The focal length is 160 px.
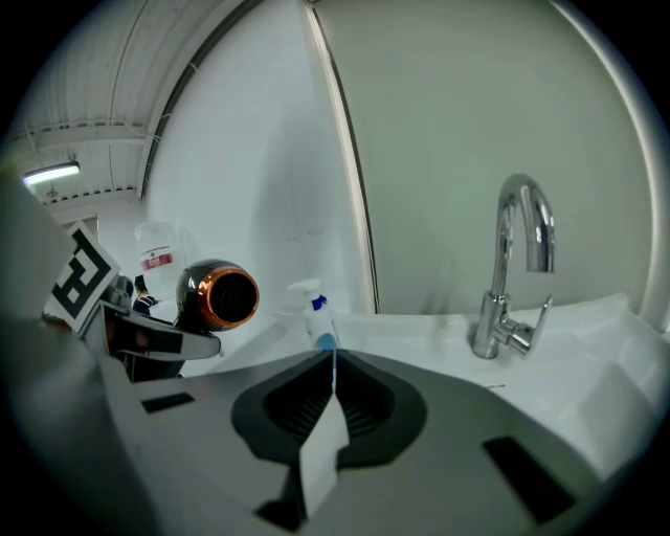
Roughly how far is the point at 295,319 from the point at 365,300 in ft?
0.612

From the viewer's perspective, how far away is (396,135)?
0.331m

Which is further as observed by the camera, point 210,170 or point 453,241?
point 210,170

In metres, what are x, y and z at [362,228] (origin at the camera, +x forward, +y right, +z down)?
(0.418, 0.072, -0.112)

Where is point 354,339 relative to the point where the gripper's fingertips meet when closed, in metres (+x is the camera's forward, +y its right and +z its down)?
(0.216, 0.046, 0.098)

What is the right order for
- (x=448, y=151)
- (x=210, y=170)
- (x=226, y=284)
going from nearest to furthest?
1. (x=226, y=284)
2. (x=448, y=151)
3. (x=210, y=170)

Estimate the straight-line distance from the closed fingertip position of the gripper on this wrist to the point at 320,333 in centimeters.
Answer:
13.9

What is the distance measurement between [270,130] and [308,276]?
16.02 inches

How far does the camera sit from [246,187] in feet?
1.310

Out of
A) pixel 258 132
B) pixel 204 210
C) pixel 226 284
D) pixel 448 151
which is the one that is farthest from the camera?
pixel 204 210

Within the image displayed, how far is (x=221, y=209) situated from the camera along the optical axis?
18.73 inches

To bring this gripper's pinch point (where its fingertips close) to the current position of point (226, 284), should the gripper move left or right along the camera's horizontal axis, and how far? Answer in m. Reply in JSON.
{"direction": "left", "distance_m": 0.090}

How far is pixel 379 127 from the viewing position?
340mm

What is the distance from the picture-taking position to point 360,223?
0.412 metres

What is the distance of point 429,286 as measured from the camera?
0.395 metres

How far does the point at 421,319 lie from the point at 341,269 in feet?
0.618

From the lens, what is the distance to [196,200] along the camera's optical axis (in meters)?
0.550

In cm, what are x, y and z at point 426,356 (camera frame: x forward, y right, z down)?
(22.9, 15.4, 14.8)

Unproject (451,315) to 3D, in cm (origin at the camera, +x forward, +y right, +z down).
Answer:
(25.3, 21.7, 8.6)

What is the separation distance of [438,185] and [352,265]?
0.297m

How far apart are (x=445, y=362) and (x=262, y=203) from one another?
53.5cm

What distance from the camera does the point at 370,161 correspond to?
0.380m

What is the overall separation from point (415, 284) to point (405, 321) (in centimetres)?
16.9

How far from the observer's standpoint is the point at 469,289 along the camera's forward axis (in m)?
0.347

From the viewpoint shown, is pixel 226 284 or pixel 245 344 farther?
pixel 245 344

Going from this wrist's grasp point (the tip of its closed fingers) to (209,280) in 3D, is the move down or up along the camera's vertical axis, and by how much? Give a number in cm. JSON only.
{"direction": "up", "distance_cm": 4.4}

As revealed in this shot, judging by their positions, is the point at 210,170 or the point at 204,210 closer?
the point at 210,170
